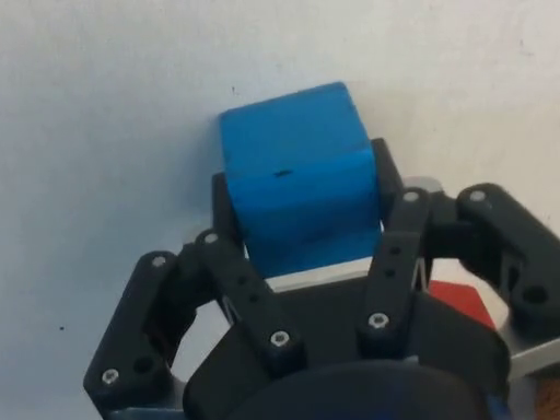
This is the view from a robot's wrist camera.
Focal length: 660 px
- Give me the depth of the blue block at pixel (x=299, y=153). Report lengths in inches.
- Looks like 9.0 in.
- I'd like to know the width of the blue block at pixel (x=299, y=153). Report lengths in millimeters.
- Best guess: 48 mm.
